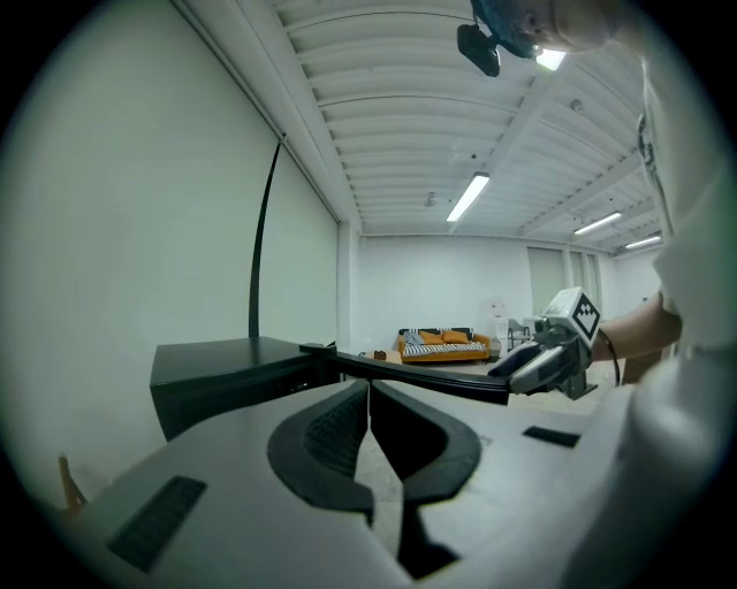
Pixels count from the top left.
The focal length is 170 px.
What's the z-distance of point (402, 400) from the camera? 0.08 m.
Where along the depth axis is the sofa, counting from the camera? Looks like 3.25 m.
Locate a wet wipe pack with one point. I can't tell, because I don't see any wet wipe pack.
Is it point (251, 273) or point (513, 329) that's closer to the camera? Point (251, 273), by the look of it.
